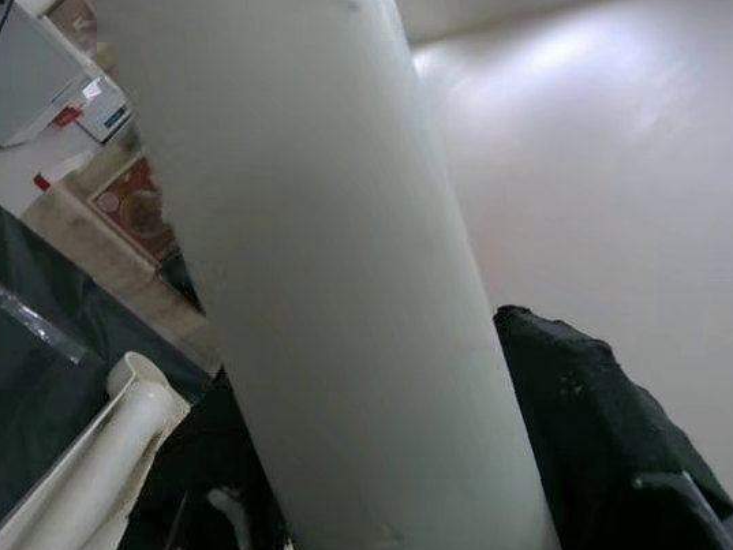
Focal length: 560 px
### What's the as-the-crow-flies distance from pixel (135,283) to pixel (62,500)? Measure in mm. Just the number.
805

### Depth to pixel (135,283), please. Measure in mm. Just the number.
1091

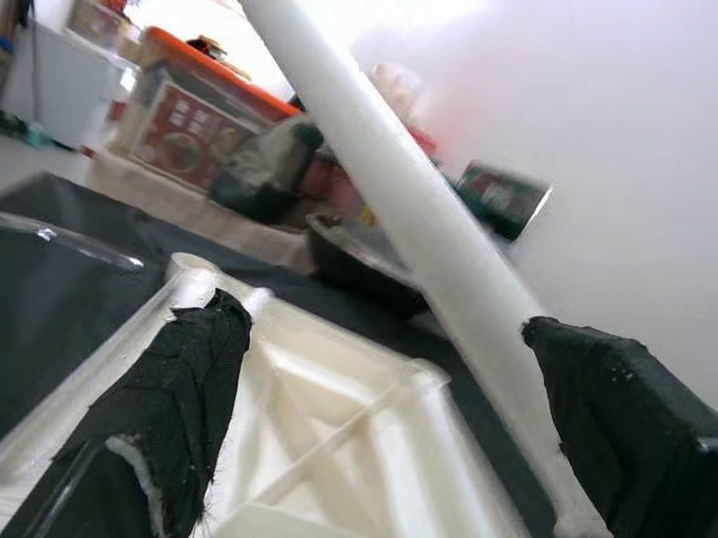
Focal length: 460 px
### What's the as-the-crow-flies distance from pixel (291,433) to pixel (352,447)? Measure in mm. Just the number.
55

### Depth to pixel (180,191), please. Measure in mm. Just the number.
1061

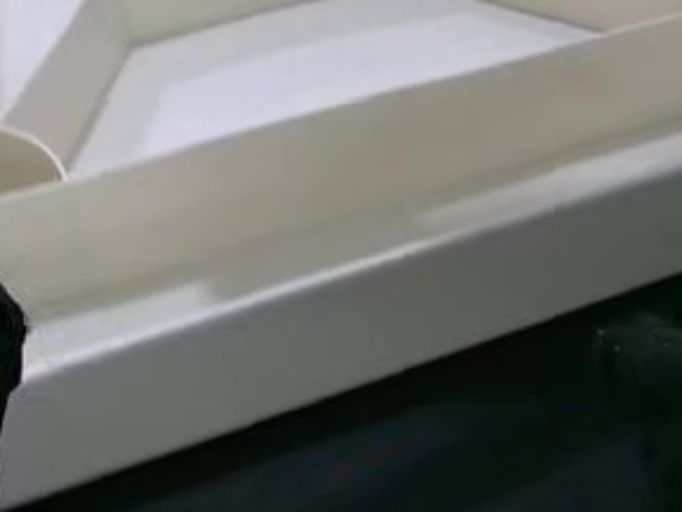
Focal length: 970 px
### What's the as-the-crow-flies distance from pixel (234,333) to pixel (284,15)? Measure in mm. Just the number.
148

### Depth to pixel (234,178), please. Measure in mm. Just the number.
204

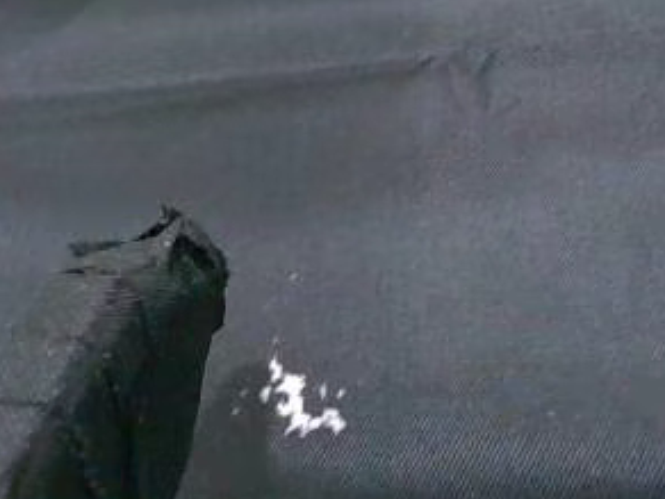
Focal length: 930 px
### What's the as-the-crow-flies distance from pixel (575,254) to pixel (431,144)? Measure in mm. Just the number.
29

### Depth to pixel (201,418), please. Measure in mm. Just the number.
123

